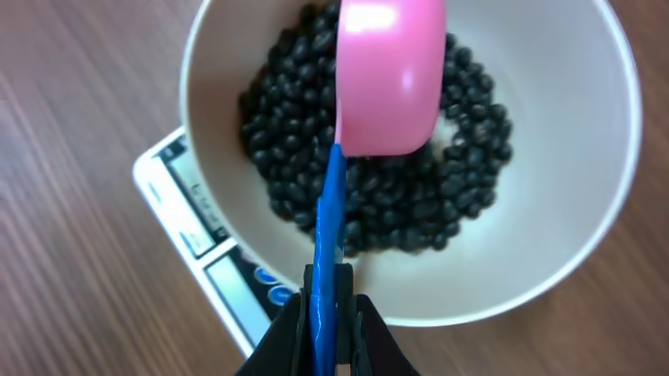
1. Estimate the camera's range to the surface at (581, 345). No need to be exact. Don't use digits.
two hundred ten millimetres
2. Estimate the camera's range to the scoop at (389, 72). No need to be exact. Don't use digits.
one hundred sixteen millimetres
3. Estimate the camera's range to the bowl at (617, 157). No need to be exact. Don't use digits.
one hundred thirty-four millimetres
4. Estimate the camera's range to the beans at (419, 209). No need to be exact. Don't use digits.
one hundred sixty-five millimetres
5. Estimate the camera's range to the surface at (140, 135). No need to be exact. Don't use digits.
two hundred twenty-four millimetres
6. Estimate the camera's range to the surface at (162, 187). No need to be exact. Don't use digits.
two hundred two millimetres
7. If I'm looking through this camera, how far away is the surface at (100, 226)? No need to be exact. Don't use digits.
two hundred fifteen millimetres
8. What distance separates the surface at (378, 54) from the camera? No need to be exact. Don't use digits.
one hundred fourteen millimetres
